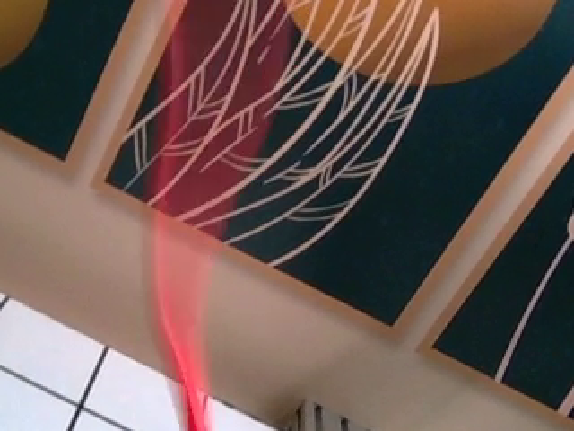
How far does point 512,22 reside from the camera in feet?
1.990

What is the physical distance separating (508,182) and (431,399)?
0.229 metres

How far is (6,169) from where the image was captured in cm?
64.7

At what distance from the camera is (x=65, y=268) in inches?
26.76

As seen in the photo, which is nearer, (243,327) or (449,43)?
(449,43)

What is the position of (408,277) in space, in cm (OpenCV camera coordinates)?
(11.0, 5.8, 68.5)

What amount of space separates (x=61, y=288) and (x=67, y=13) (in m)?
0.266

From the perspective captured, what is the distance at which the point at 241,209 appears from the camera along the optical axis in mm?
662

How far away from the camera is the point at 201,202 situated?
2.165ft

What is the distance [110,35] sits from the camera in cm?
60.8

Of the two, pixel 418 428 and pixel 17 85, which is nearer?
pixel 17 85

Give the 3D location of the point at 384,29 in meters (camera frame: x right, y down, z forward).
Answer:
(0.079, -0.154, 0.608)

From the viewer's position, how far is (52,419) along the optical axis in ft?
1.671

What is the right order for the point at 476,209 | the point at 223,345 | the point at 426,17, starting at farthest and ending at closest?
the point at 223,345, the point at 476,209, the point at 426,17

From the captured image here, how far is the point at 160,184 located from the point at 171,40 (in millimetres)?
131

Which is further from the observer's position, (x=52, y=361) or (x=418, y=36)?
(x=418, y=36)

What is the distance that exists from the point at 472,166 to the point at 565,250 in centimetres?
11.7

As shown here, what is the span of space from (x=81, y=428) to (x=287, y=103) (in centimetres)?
32.1

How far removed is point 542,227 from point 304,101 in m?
0.240

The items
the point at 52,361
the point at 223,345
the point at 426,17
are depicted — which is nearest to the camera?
the point at 52,361

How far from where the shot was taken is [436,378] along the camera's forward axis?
719 millimetres

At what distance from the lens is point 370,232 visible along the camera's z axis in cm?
66.9

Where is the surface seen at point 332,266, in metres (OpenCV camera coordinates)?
(0.041, 0.048, 0.681)
